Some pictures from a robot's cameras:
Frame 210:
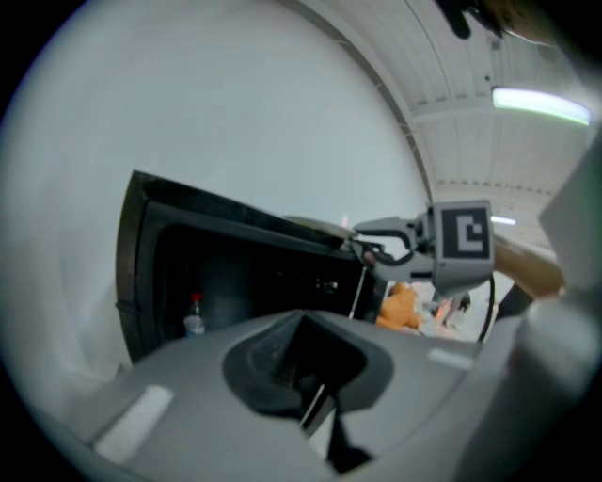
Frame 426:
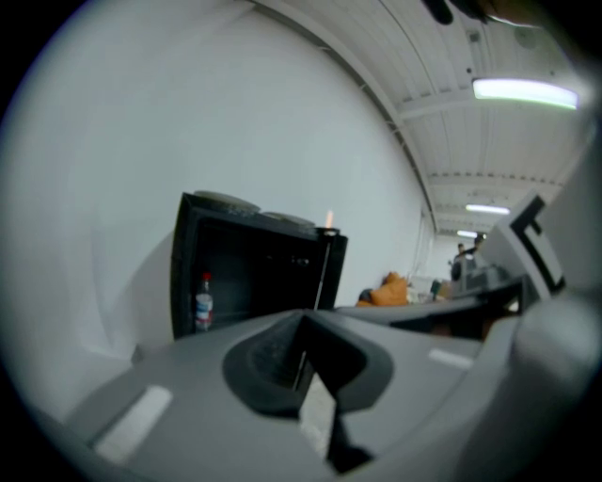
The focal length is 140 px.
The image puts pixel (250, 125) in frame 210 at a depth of 408 millimeters.
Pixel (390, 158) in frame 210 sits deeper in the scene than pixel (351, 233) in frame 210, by 853 millimeters.
